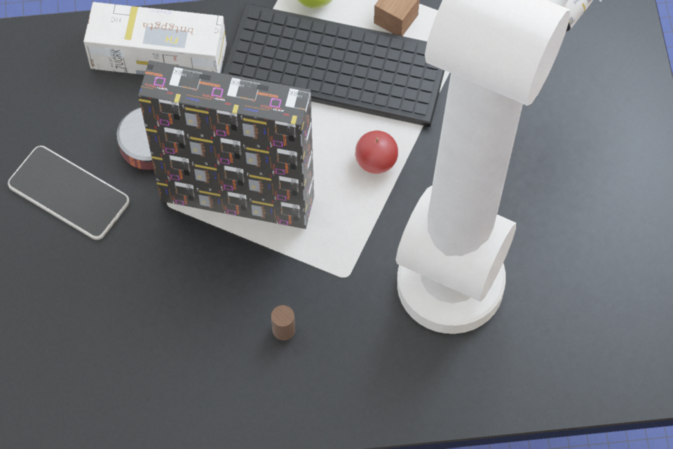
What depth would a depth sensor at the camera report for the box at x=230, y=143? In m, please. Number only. 2.07
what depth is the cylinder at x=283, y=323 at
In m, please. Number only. 2.13
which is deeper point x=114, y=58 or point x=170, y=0 point x=170, y=0
